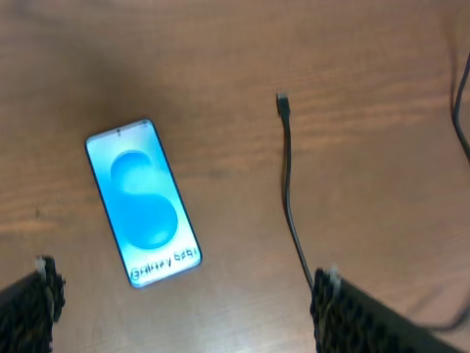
How far is the phone from the end effector fingertips? Measure in centimetres. A rough figure will do. Digits only.

23

